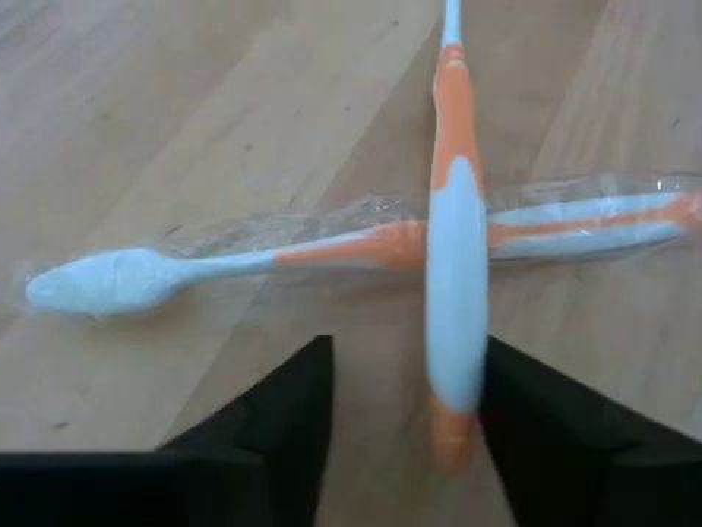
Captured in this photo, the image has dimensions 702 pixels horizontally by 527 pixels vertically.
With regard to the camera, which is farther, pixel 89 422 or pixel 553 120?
pixel 553 120

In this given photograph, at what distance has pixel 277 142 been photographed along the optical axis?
135 millimetres

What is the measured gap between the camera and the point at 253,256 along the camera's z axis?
0.378 feet

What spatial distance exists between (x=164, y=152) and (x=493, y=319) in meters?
0.10

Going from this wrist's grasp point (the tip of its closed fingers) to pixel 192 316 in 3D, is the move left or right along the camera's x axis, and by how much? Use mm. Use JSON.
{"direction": "left", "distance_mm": 50}

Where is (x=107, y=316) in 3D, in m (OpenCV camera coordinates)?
(-0.058, 0.013, 0.113)

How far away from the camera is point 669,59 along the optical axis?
6.09 inches

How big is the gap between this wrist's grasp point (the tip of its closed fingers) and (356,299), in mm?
17

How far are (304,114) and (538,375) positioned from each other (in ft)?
0.32

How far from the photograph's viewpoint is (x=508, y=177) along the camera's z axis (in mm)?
134

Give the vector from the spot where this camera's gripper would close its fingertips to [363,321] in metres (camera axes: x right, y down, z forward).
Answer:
(-0.008, -0.006, 0.007)

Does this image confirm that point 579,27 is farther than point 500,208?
Yes

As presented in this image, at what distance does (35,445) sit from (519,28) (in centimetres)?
18.1

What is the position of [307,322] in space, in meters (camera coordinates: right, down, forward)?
(-0.010, 0.014, 0.115)

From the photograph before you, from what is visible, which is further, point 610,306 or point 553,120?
point 553,120

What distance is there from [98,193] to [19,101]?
4.2cm

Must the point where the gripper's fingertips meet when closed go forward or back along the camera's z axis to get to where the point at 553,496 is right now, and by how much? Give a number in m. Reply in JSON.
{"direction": "back", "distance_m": 0.040}

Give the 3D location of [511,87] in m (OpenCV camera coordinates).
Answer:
(0.050, -0.055, 0.147)

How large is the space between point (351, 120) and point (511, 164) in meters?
0.05

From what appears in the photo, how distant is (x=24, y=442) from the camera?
0.10 metres

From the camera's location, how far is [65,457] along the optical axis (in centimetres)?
3.6

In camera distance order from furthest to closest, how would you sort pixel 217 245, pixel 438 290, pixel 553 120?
pixel 553 120 → pixel 217 245 → pixel 438 290

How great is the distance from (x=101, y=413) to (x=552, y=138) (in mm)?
140

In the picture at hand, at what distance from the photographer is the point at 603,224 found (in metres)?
0.13

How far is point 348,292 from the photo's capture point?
119 mm

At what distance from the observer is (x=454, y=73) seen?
135 millimetres

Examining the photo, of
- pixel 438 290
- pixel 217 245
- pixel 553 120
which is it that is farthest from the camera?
pixel 553 120
